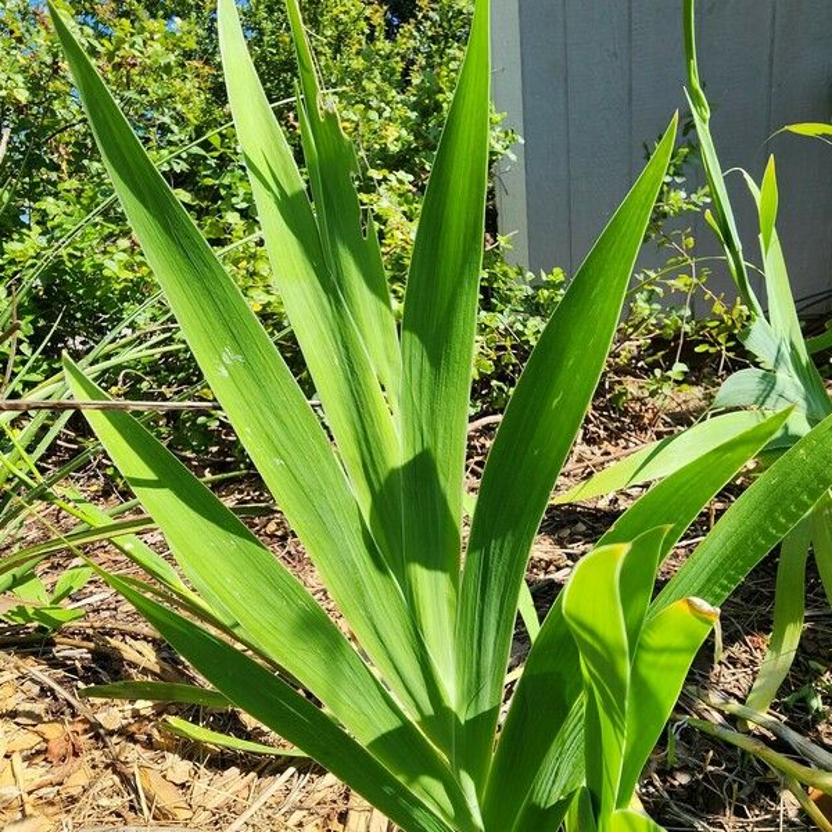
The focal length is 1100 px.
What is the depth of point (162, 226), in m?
0.574
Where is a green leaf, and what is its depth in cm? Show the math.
Location: (540, 456)
Endpoints: (462, 767), (673, 124)
Apparent size = √((673 − 462)² + (767 − 124)²) = 677 px
Physical size ≈ 36.6 cm
Depth = focal length × physical size / apparent size = 1100 × 36.6 / 677 = 59.5 cm
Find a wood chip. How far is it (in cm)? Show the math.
Location: (162, 796)
Endpoints: (139, 768), (183, 820)
Apparent size = √((183 − 139)² + (820 − 768)²) = 68 px
Physical size ≈ 4.8 cm
Depth = focal length × physical size / apparent size = 1100 × 4.8 / 68 = 77.6 cm
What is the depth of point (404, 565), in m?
0.619
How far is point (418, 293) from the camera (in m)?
0.628
